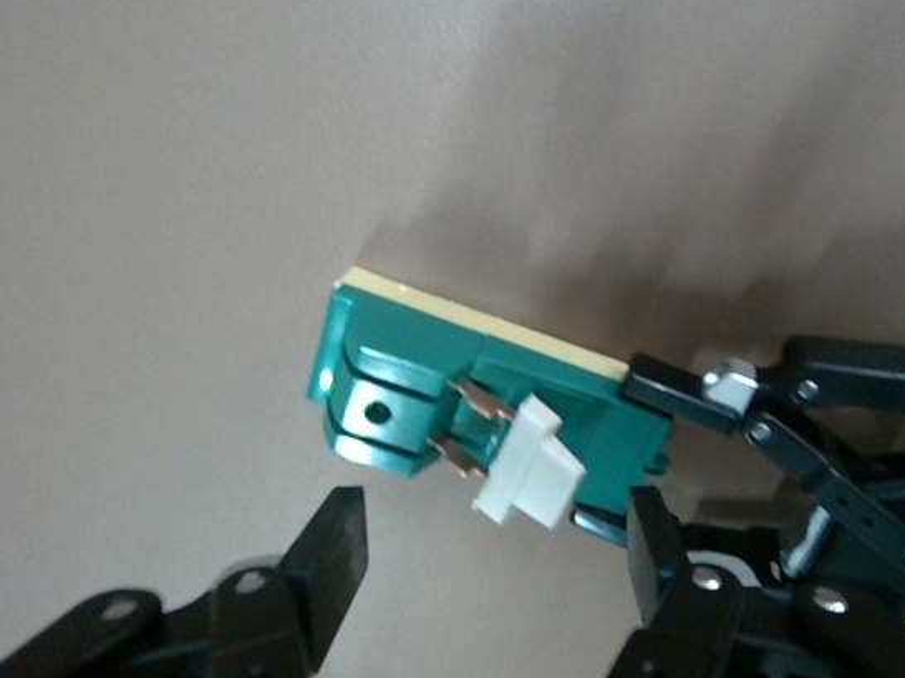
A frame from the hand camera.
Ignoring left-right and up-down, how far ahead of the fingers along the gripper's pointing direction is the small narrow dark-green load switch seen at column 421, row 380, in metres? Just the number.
0.025
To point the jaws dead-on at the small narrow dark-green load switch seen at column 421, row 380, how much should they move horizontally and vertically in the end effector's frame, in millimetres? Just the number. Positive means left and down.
(+22, -30)
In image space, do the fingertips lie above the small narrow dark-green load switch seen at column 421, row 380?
no
